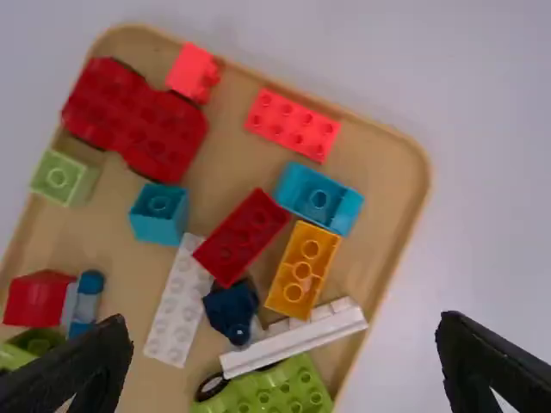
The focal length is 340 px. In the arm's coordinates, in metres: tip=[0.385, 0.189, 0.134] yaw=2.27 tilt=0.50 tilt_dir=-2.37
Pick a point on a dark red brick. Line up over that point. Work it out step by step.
Dark red brick: at (241, 237)
Going straight down, the gripper lands at: (291, 268)
Offset right in the picture ~ -0.033 m
Offset up in the picture ~ 0.021 m
Picture right, in the arm's axes = (cos(yaw), sin(yaw)) = (cos(2.27), sin(2.27)) = (-0.644, 0.765)
Picture up, in the arm's axes = (-sin(yaw), cos(yaw)) = (-0.765, -0.644)
Move = offset right * picture right + offset up * picture up = -0.033 * (-0.644, 0.765) + 0.021 * (-0.765, -0.644) = (0.005, -0.039) m
New position = tip + move = (0.385, 0.189) + (0.005, -0.039) = (0.390, 0.150) m
Distance to move = sqrt(0.005**2 + (-0.039)**2) = 0.039 m
Already lined up (within 0.02 m)? 0.039 >= 0.02, so no
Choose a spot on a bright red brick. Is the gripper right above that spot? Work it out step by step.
Bright red brick: at (294, 124)
Going straight down, the gripper lands at: (291, 268)
Offset right in the picture ~ 0.003 m
Offset up in the picture ~ 0.102 m
Picture right, in the arm's axes = (cos(yaw), sin(yaw)) = (cos(2.27), sin(2.27)) = (-0.644, 0.765)
Picture up, in the arm's axes = (-sin(yaw), cos(yaw)) = (-0.765, -0.644)
Move = offset right * picture right + offset up * picture up = 0.003 * (-0.644, 0.765) + 0.102 * (-0.765, -0.644) = (-0.080, -0.063) m
New position = tip + move = (0.385, 0.189) + (-0.080, -0.063) = (0.305, 0.126) m
Distance to move = sqrt((-0.080)**2 + (-0.063)**2) = 0.102 m
Lined up (within 0.02 m)? 0.102 >= 0.02, so no
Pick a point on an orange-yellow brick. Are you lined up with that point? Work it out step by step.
Orange-yellow brick: at (304, 268)
Going straight down, the gripper lands at: (291, 268)
Offset right in the picture ~ 0.009 m
Offset up in the picture ~ -0.001 m
Picture right, in the arm's axes = (cos(yaw), sin(yaw)) = (cos(2.27), sin(2.27)) = (-0.644, 0.765)
Picture up, in the arm's axes = (-sin(yaw), cos(yaw)) = (-0.765, -0.644)
Move = offset right * picture right + offset up * picture up = 0.009 * (-0.644, 0.765) + (-0.001) * (-0.765, -0.644) = (-0.005, 0.008) m
New position = tip + move = (0.385, 0.189) + (-0.005, 0.008) = (0.380, 0.197) m
Distance to move = sqrt((-0.005)**2 + 0.008**2) = 0.009 m
Lined up (within 0.02 m)? 0.009 < 0.02, so yes
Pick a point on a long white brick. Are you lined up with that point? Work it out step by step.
Long white brick: at (178, 304)
Going straight down, the gripper lands at: (291, 268)
Offset right in the picture ~ -0.083 m
Offset up in the picture ~ -0.028 m
Picture right, in the arm's axes = (cos(yaw), sin(yaw)) = (cos(2.27), sin(2.27)) = (-0.644, 0.765)
Picture up, in the arm's axes = (-sin(yaw), cos(yaw)) = (-0.765, -0.644)
Move = offset right * picture right + offset up * picture up = -0.083 * (-0.644, 0.765) + (-0.028) * (-0.765, -0.644) = (0.075, -0.045) m
New position = tip + move = (0.385, 0.189) + (0.075, -0.045) = (0.460, 0.144) m
Distance to move = sqrt(0.075**2 + (-0.045)**2) = 0.087 m
Lined up (within 0.02 m)? 0.087 >= 0.02, so no
